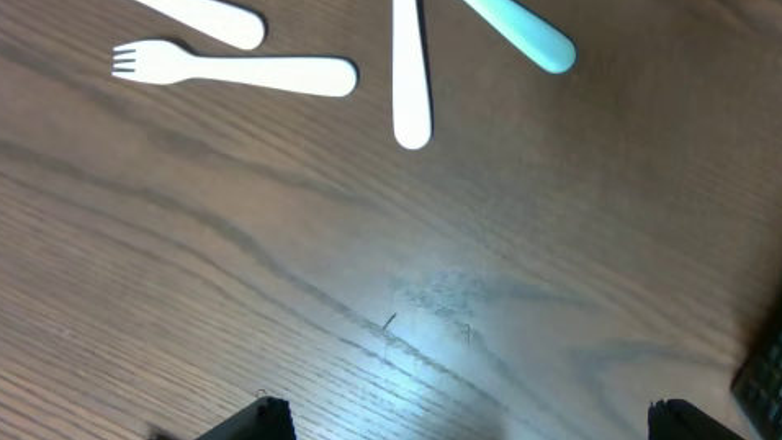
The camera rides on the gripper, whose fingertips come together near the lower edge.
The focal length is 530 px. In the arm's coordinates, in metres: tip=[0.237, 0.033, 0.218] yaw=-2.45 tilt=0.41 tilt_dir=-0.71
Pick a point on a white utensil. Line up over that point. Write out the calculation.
White utensil: pixel (151, 61)
Going straight down, the gripper lands at: (491, 274)
Gap right in the picture ≈ -0.216 m
Gap up in the picture ≈ 0.132 m
Picture right, in the arm's axes = (cos(yaw), sin(yaw)) = (cos(-2.45), sin(-2.45)) = (-0.770, -0.638)
Picture up, in the arm's axes = (-sin(yaw), cos(yaw)) = (0.638, -0.770)
Move = gap right × picture right + gap up × picture up = -0.216 × (-0.770, -0.638) + 0.132 × (0.638, -0.770) = (0.251, 0.036) m
Goal = tip + move = (0.237, 0.033) + (0.251, 0.036) = (0.488, 0.069) m
Distance to move = √(0.251² + 0.036²) = 0.254 m
Lined up before moving (within 0.02 m)? 0.254 ≥ 0.02, so no
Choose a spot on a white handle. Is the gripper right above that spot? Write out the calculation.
White handle: pixel (223, 20)
Going straight down, the gripper lands at: (491, 274)
Gap right in the picture ≈ -0.167 m
Gap up in the picture ≈ 0.155 m
Picture right, in the arm's axes = (cos(yaw), sin(yaw)) = (cos(-2.45), sin(-2.45)) = (-0.770, -0.638)
Picture up, in the arm's axes = (-sin(yaw), cos(yaw)) = (0.638, -0.770)
Move = gap right × picture right + gap up × picture up = -0.167 × (-0.770, -0.638) + 0.155 × (0.638, -0.770) = (0.227, -0.013) m
Goal = tip + move = (0.237, 0.033) + (0.227, -0.013) = (0.464, 0.020) m
Distance to move = √(0.227² + (-0.013)²) = 0.227 m
Lined up (within 0.02 m)? 0.227 ≥ 0.02, so no
